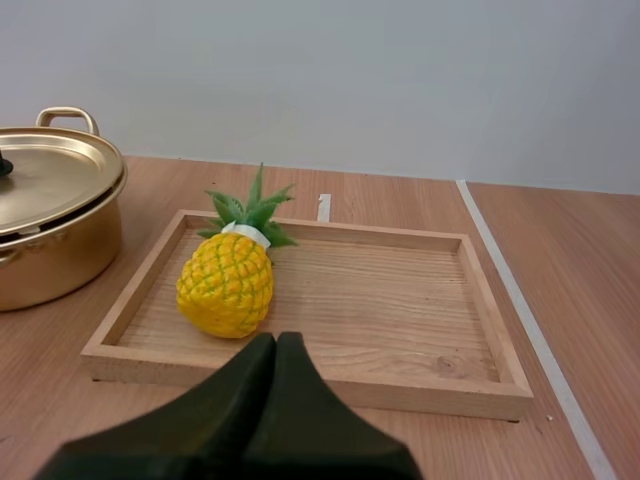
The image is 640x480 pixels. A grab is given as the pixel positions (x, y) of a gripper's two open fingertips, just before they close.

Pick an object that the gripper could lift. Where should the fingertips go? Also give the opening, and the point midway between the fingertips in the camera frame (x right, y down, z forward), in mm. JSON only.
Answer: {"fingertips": [[161, 301], [289, 283]], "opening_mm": 82, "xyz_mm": [-61, 31, 252]}

